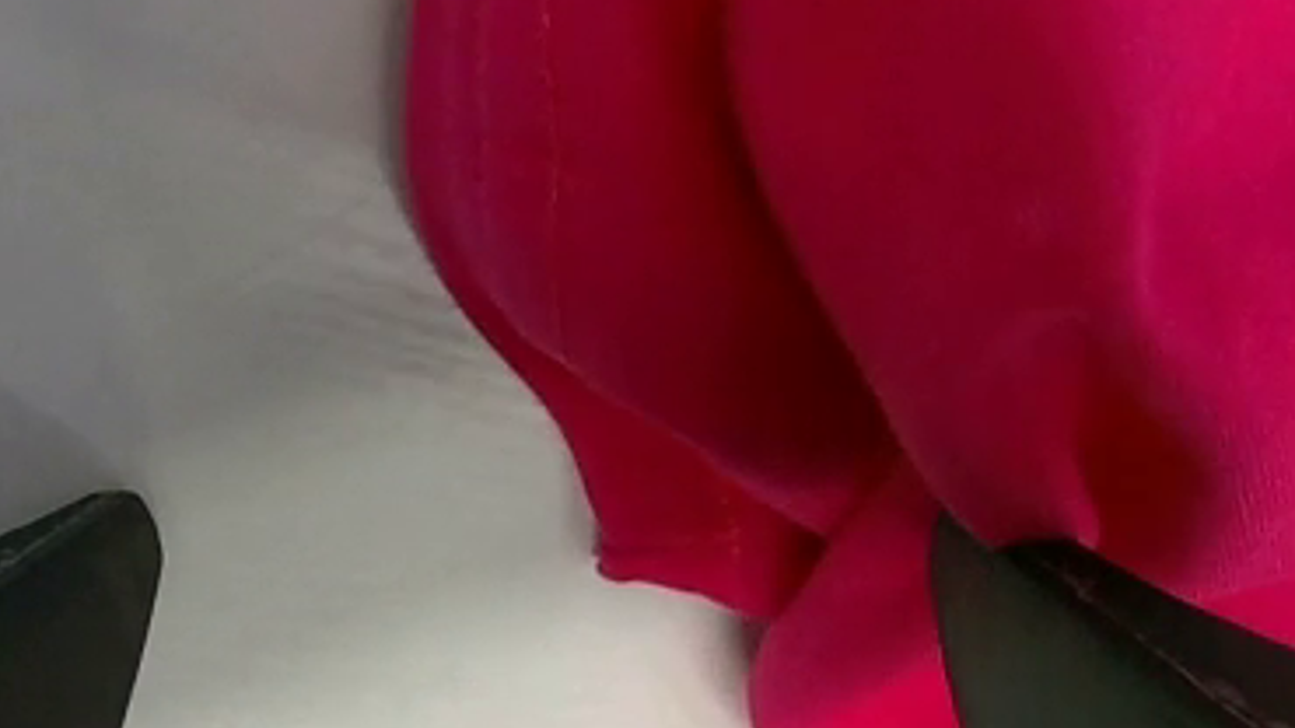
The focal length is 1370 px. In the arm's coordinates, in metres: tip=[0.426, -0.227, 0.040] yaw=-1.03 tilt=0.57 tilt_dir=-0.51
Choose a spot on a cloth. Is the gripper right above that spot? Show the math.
Cloth: at (1128, 92)
Where the gripper would land: (471, 428)
Offset right in the picture ≈ 0.045 m
Offset up in the picture ≈ 0.050 m
Picture right, in the arm's axes = (cos(yaw), sin(yaw)) = (cos(-1.03), sin(-1.03)) = (0.515, -0.857)
Picture up, in the arm's axes = (-sin(yaw), cos(yaw)) = (0.857, 0.515)
Move = offset right · picture right + offset up · picture up = 0.045 · (0.515, -0.857) + 0.050 · (0.857, 0.515) = (0.066, -0.013) m
Target = tip + move = (0.426, -0.227) + (0.066, -0.013) = (0.492, -0.240) m
Length of the move = √(0.066² + (-0.013)²) = 0.067 m
Lined up (within 0.02 m)? 0.067 ≥ 0.02, so no
